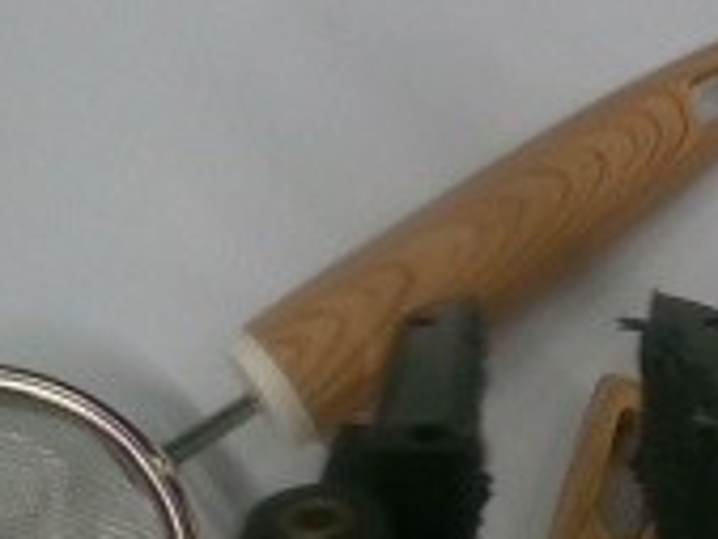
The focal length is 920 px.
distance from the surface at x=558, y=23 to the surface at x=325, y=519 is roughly 15.2cm
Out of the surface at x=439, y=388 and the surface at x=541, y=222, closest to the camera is the surface at x=439, y=388.
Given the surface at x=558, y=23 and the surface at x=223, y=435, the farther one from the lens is the surface at x=558, y=23.
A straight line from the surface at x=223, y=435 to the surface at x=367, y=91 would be 7.6cm long.
